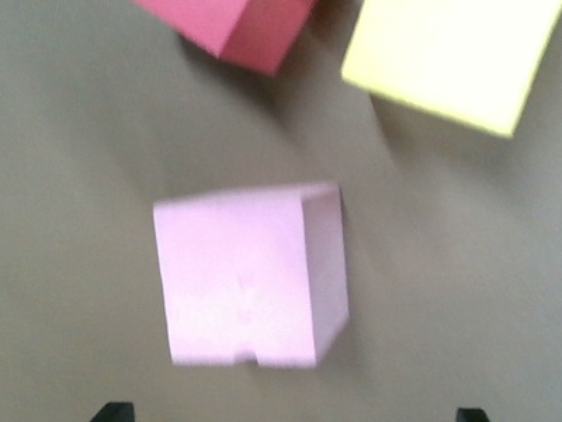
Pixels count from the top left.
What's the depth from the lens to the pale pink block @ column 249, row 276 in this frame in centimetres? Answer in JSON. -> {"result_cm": 20.1}
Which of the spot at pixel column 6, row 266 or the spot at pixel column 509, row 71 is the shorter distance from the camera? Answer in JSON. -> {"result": "spot at pixel column 509, row 71"}
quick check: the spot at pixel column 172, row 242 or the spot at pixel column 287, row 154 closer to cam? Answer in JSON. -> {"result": "spot at pixel column 172, row 242"}
